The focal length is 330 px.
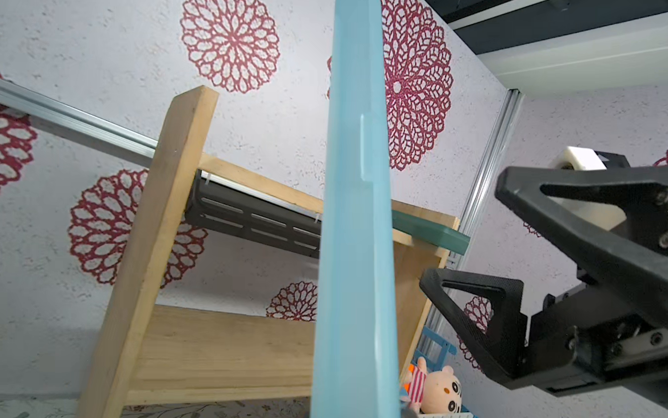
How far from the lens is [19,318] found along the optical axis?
556mm

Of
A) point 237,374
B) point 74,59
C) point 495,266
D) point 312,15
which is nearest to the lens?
point 237,374

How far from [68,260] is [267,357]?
1.223 feet

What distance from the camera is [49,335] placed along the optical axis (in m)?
0.577

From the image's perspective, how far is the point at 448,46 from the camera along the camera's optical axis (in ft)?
2.744

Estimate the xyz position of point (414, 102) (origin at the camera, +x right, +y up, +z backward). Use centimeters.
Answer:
(19.8, 24.1, -82.2)

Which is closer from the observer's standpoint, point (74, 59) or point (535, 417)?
point (74, 59)

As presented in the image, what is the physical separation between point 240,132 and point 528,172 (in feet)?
1.952

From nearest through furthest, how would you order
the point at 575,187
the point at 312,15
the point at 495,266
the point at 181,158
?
the point at 575,187 < the point at 181,158 < the point at 312,15 < the point at 495,266

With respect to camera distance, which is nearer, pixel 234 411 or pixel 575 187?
pixel 575 187

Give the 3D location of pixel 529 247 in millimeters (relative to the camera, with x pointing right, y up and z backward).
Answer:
(526, -98, -841)

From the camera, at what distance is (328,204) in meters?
0.087

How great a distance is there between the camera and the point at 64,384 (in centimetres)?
58.3

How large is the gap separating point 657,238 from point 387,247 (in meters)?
0.121

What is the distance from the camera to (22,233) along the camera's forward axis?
0.549 m

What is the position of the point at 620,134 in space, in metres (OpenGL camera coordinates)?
(0.683, 0.165, -0.745)

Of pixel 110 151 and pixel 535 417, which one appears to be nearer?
pixel 110 151

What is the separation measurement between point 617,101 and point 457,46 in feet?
1.344

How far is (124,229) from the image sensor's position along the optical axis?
611 mm

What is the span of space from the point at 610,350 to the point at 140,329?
34.7cm

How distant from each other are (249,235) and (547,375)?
519mm

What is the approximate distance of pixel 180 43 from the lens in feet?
1.948

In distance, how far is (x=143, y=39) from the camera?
0.573m
